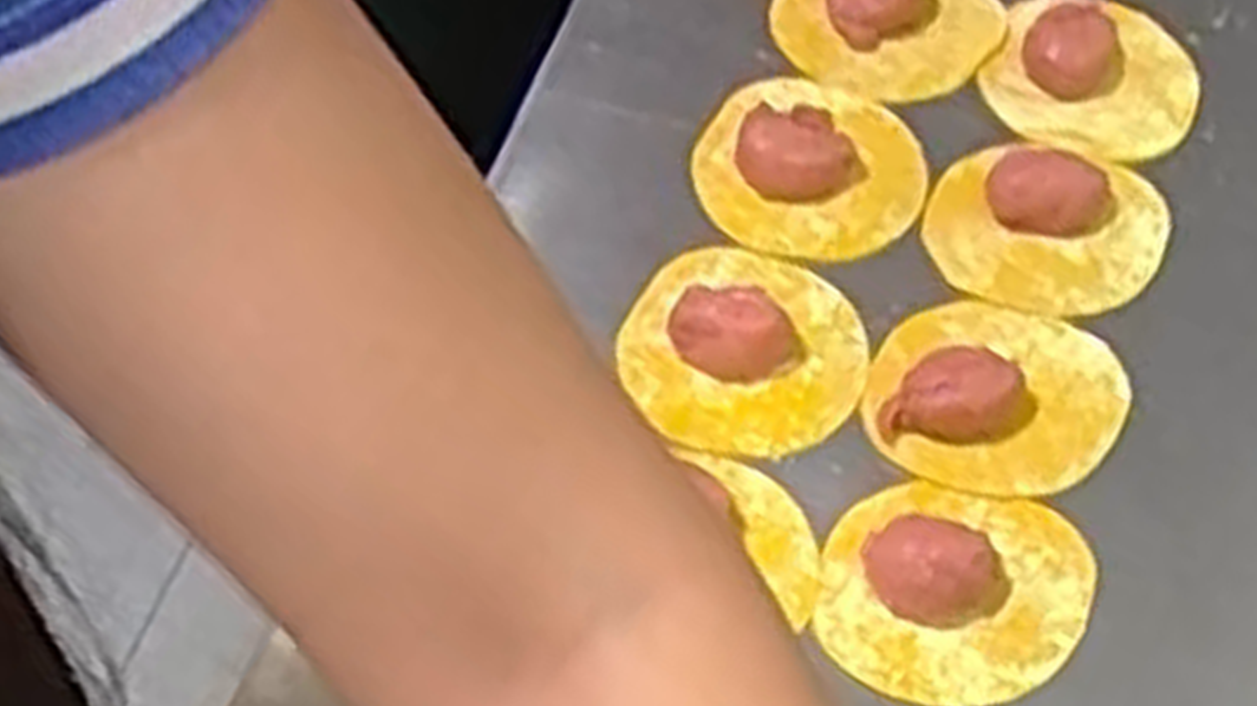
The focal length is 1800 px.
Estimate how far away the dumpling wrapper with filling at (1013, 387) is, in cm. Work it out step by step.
Edge pixels: (862, 399), (1132, 399)
True size ≈ 8.9 cm
Size in the image = 1132 − 862 = 270 px
Depth = focal length × true size / size in the image = 1800 × 8.9 / 270 = 59.3 cm
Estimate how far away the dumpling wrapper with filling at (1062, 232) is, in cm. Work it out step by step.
Edge pixels: (921, 229), (1172, 229)
True size ≈ 8.9 cm
Size in the image = 1172 − 921 = 251 px
Depth = focal length × true size / size in the image = 1800 × 8.9 / 251 = 63.8 cm
